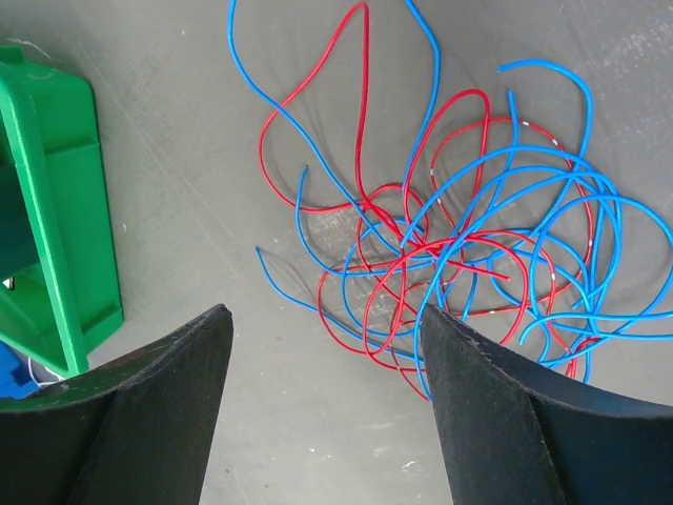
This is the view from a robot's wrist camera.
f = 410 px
Projected onto the approach axis, the distance from the fingertips to the green tray at (61, 309) comes to 7.8cm.
Relative to the jaws, the side-to-side position of the green tray at (61, 309) is 19.3cm to the left.
